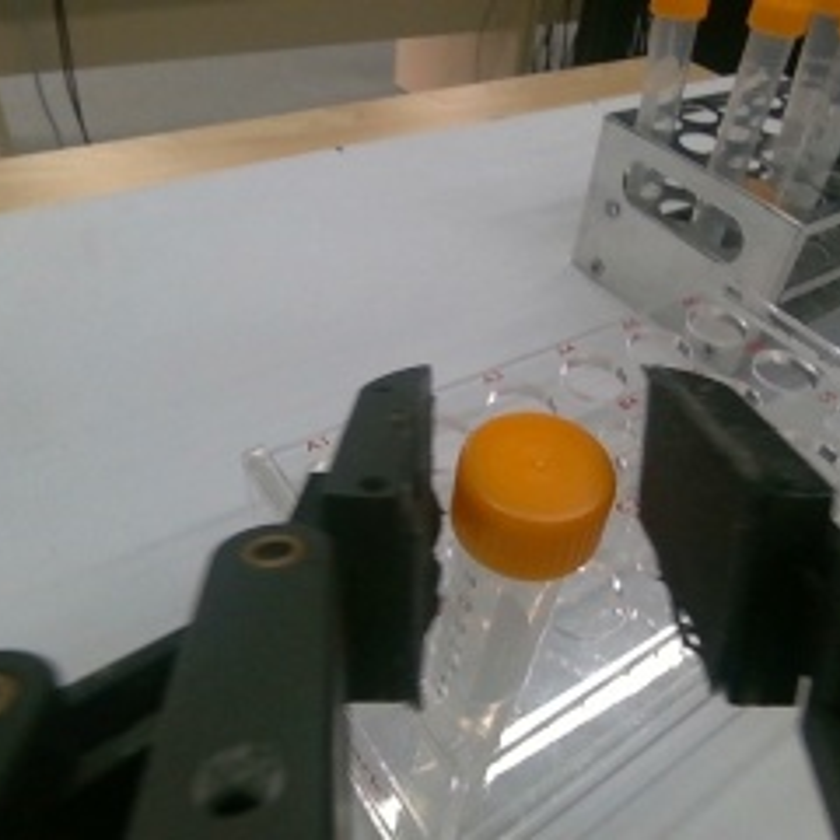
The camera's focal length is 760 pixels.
Quick check: width of the orange cap seen at <537, 481> (millimetres)? -> 17 mm.
